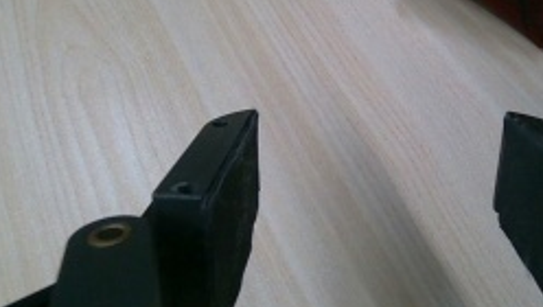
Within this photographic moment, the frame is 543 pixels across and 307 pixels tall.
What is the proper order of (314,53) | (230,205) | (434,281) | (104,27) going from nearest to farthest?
(230,205) → (434,281) → (314,53) → (104,27)

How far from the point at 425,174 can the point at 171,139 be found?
88 millimetres

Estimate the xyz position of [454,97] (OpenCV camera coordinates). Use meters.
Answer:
(0.062, -0.019, 0.155)

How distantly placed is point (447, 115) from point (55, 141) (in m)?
0.140

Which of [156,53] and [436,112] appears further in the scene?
[156,53]

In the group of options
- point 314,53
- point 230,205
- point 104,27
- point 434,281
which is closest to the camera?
point 230,205

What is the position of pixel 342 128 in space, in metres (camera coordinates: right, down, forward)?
(0.024, -0.009, 0.161)

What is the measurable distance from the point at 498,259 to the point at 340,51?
0.284 ft

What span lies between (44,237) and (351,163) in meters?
0.106

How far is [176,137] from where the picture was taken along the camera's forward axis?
6.82 inches

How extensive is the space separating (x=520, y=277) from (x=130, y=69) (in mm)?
152

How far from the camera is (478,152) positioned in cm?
14.8

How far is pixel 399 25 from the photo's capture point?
167mm

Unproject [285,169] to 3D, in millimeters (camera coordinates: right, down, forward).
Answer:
(5, 5, 161)

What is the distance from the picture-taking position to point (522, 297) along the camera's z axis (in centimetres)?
13.4

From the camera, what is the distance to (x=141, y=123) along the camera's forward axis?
0.178m

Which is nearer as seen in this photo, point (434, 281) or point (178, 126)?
point (434, 281)

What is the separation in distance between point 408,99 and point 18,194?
14.0 cm

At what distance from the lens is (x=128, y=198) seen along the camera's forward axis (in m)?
0.170

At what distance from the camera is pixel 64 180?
0.583 feet

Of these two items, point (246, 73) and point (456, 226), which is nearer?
point (456, 226)

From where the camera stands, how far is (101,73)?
188mm

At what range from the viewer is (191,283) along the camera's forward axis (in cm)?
7.6
